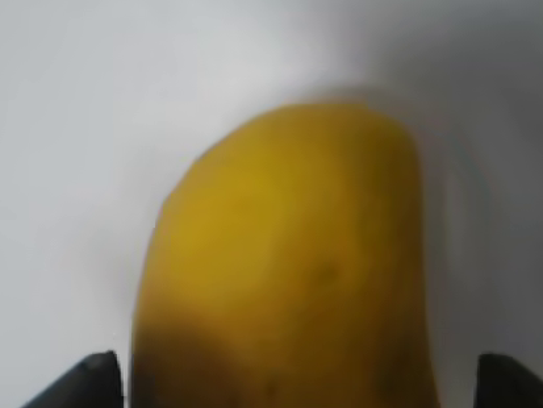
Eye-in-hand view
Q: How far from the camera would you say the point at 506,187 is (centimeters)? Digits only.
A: 15.2
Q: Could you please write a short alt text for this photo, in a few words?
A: Blurry yellow mango-like fruit on white surface
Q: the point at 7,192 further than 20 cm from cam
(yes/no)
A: no
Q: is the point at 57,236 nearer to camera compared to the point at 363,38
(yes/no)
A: no
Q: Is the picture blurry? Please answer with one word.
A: Yes
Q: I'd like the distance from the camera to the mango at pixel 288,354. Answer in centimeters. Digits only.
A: 10.7
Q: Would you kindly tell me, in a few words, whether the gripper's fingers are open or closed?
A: Open, spread apart
